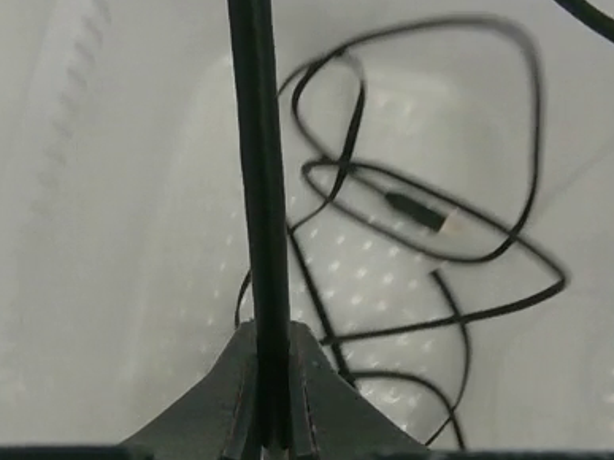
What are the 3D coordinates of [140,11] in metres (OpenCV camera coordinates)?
(-0.080, -0.104, 0.301)

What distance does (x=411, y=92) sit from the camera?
41.8 cm

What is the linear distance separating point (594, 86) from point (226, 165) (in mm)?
215

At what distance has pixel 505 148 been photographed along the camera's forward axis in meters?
0.400

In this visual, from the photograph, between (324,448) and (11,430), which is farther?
(11,430)

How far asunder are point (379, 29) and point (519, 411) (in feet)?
0.815

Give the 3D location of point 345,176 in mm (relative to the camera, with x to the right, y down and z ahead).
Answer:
(24, -34, 408)

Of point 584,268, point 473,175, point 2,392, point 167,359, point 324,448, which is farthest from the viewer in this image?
point 473,175

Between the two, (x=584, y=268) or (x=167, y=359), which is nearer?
(x=584, y=268)

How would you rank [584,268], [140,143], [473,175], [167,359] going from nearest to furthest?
[584,268] < [140,143] < [167,359] < [473,175]

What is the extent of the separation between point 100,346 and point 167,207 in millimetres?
97

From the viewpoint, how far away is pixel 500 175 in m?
0.403

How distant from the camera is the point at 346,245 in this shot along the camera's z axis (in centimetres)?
40.2

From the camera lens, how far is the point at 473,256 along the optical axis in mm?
404

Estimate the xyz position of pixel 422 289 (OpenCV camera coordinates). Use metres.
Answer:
(0.074, 0.038, 0.401)

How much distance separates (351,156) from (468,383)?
0.535 feet

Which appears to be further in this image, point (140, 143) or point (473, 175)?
point (473, 175)

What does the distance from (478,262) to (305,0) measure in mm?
192

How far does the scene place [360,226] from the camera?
40.5cm

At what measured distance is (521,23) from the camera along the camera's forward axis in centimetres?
33.3

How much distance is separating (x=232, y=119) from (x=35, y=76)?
0.161 m

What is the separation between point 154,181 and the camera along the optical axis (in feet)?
1.258

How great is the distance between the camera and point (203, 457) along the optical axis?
7.0 centimetres
